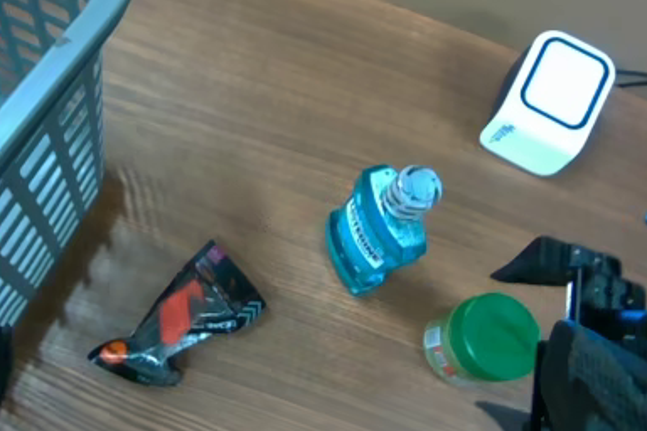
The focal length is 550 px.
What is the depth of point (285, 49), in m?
0.616
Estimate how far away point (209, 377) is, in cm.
45.6
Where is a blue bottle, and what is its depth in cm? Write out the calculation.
Position in the image: (378, 243)
Edges: (357, 181), (412, 262)
Apparent size = sqrt((412 - 357)^2 + (262 - 181)^2) = 98 px
Physical size: about 7.1 cm
Distance = focal length * physical size / apparent size = 550 * 7.1 / 98 = 39.8 cm
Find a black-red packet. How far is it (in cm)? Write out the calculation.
Position in the image: (209, 303)
Edges: (126, 378), (240, 273)
Apparent size = sqrt((240 - 126)^2 + (378 - 273)^2) = 155 px
Physical size: about 12.4 cm
Distance = focal length * physical size / apparent size = 550 * 12.4 / 155 = 44.0 cm
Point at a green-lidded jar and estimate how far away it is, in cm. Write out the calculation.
Position in the image: (482, 340)
Edges: (425, 337), (538, 337)
Apparent size = 538 - 425 = 113 px
Physical size: about 8.9 cm
Distance = focal length * physical size / apparent size = 550 * 8.9 / 113 = 43.3 cm
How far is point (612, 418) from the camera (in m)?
0.076
